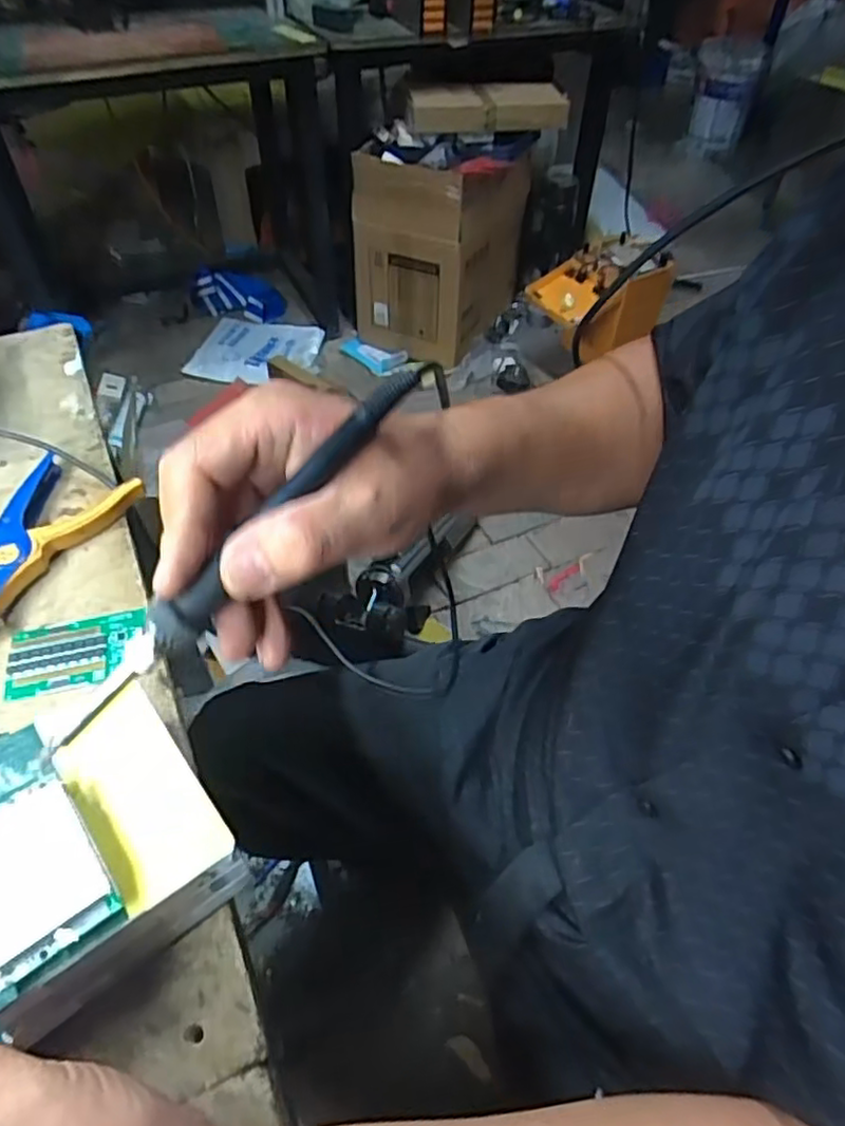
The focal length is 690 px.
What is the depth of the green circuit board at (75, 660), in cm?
45.2
